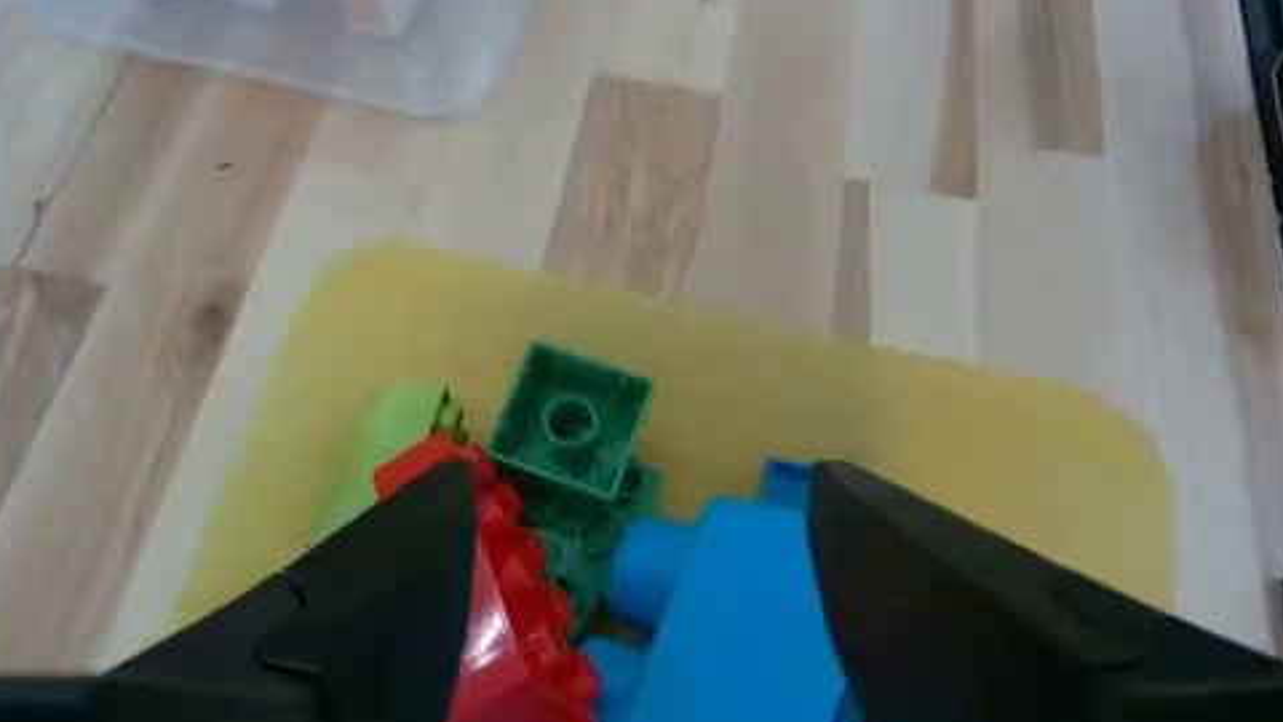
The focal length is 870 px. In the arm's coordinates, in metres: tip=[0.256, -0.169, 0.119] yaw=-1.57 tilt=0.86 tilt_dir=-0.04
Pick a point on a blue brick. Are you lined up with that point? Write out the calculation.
Blue brick: pixel (741, 669)
Where the gripper would land if lowered vertically: (604, 645)
Gap right in the image ≈ 0.027 m
Gap up in the image ≈ -0.007 m
Image right, in the arm's axes = (cos(yaw), sin(yaw)) = (cos(-1.57), sin(-1.57)) = (0.001, -1.000)
Image up, in the arm's axes = (-sin(yaw), cos(yaw)) = (1.000, 0.001)
Move = gap right × image right + gap up × image up = 0.027 × (0.001, -1.000) + (-0.007) × (1.000, 0.001) = (-0.007, -0.027) m
Goal = tip + move = (0.256, -0.169) + (-0.007, -0.027) = (0.249, -0.196) m
Distance to move = √((-0.007)² + (-0.027)²) = 0.028 m
Lined up (within 0.02 m)? 0.028 ≥ 0.02, so no
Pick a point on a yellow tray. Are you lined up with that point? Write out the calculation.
Yellow tray: pixel (1049, 466)
Where the gripper would land if lowered vertically: (604, 645)
Gap right in the image ≈ 0.139 m
Gap up in the image ≈ 0.060 m
Image right, in the arm's axes = (cos(yaw), sin(yaw)) = (cos(-1.57), sin(-1.57)) = (0.001, -1.000)
Image up, in the arm's axes = (-sin(yaw), cos(yaw)) = (1.000, 0.001)
Move = gap right × image right + gap up × image up = 0.139 × (0.001, -1.000) + 0.060 × (1.000, 0.001) = (0.060, -0.139) m
Goal = tip + move = (0.256, -0.169) + (0.060, -0.139) = (0.316, -0.308) m
Distance to move = √(0.060² + (-0.139)²) = 0.151 m
Lined up (within 0.02 m)? 0.151 ≥ 0.02, so no
